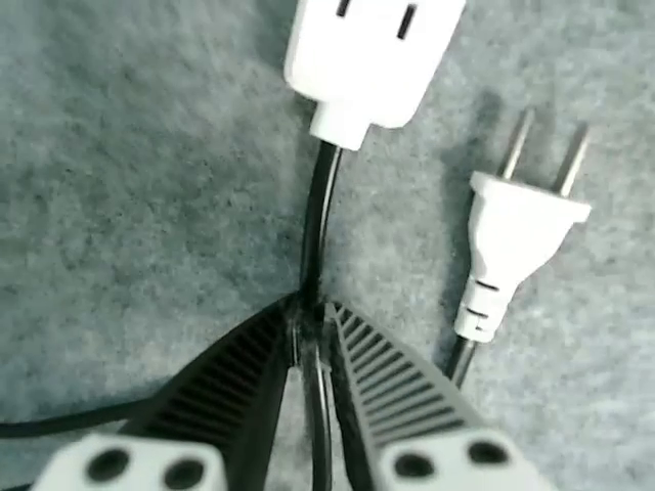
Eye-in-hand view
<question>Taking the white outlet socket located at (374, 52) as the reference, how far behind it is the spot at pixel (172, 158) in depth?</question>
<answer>21 millimetres</answer>
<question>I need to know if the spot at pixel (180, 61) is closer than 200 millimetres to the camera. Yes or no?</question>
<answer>yes</answer>
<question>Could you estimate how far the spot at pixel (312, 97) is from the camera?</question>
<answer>108 millimetres</answer>
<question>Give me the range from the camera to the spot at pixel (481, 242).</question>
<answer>117 millimetres</answer>
